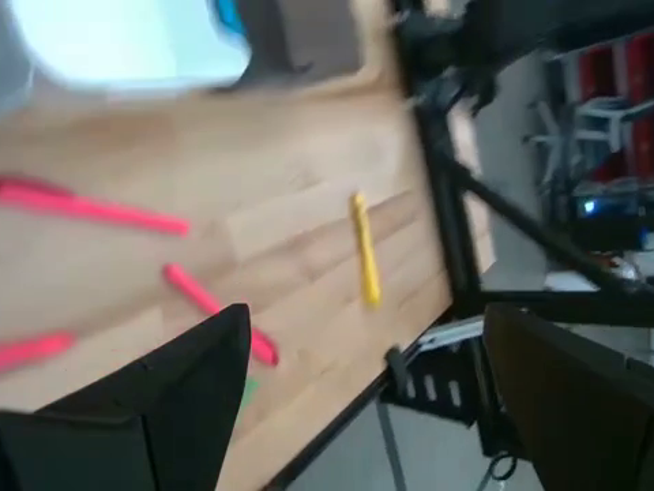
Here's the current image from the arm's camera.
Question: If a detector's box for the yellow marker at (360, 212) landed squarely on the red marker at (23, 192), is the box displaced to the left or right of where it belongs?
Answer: Left.

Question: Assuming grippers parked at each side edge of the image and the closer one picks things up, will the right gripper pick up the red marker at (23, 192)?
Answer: No.

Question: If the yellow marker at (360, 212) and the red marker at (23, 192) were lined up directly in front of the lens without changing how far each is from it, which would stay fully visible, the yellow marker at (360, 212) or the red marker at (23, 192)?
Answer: The red marker.

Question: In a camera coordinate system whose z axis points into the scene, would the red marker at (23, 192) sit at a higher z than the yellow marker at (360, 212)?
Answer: No.

